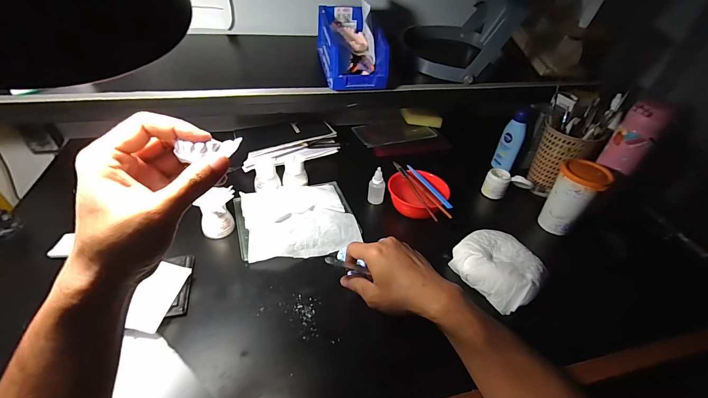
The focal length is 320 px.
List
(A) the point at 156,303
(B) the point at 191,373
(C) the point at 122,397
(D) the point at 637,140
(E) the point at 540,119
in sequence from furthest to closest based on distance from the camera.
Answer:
(E) the point at 540,119
(D) the point at 637,140
(A) the point at 156,303
(B) the point at 191,373
(C) the point at 122,397

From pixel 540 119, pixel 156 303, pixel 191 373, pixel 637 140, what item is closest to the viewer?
pixel 191 373

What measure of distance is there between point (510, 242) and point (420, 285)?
24.2cm

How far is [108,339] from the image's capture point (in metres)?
0.24

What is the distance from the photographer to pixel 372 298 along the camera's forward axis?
378mm

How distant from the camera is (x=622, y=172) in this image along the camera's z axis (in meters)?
0.56

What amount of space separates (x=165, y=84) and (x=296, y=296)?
1.671ft

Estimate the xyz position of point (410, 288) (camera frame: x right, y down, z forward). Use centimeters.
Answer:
(6.2, 10.0, 35.6)

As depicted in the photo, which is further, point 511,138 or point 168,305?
point 511,138

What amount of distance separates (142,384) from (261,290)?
0.542 feet

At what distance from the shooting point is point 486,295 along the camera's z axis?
0.47 meters

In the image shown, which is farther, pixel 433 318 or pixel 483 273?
pixel 483 273

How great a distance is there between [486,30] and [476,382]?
1.886 feet

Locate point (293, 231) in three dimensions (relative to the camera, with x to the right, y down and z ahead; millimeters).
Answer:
(-100, 54, 532)

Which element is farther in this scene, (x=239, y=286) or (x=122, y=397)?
(x=239, y=286)

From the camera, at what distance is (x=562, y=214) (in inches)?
21.83

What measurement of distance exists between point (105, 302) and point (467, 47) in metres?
0.77

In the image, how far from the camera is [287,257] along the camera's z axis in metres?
0.50

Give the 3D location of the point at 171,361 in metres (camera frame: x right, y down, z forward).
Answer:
(-0.211, 0.189, 0.373)

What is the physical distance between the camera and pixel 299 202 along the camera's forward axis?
587 mm

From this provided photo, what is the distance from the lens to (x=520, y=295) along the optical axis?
1.475 ft

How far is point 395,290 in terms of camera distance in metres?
0.36

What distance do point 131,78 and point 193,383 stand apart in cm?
55.0
